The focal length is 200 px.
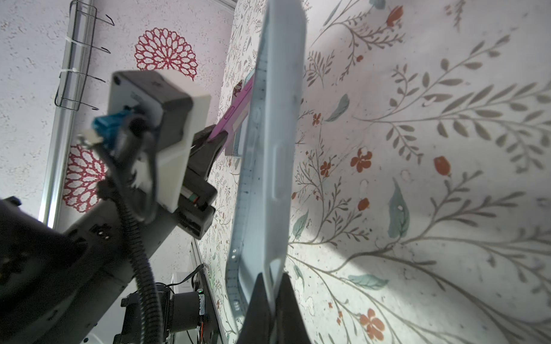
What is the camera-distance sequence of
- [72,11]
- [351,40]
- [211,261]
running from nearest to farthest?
[351,40], [211,261], [72,11]

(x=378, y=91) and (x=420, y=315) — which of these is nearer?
(x=420, y=315)

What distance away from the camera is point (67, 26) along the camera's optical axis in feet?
1.64

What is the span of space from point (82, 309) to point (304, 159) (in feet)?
0.61

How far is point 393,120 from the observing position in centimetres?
12.8

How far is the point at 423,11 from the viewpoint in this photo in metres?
0.12

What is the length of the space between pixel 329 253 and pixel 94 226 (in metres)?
0.16

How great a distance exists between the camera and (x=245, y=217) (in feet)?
0.42

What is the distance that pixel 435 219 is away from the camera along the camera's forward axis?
0.335 feet

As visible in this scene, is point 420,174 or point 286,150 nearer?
point 286,150

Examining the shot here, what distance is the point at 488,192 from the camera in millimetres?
87

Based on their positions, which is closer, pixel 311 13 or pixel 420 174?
pixel 420 174

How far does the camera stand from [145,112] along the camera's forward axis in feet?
0.34

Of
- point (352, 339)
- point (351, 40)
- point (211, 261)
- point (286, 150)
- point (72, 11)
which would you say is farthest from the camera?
point (72, 11)

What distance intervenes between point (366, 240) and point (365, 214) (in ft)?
0.05

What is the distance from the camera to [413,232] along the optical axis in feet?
0.36

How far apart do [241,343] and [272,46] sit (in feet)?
0.28

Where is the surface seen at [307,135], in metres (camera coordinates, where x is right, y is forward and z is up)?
(0.032, 0.206, 0.034)

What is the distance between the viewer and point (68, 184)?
1.762 feet

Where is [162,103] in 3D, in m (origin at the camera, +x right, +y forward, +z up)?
(-0.057, 0.101, 0.032)

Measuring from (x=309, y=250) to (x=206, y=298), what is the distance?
0.34 m

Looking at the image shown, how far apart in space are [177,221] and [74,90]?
591 mm

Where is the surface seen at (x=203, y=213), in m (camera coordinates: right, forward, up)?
(-0.059, 0.164, -0.032)
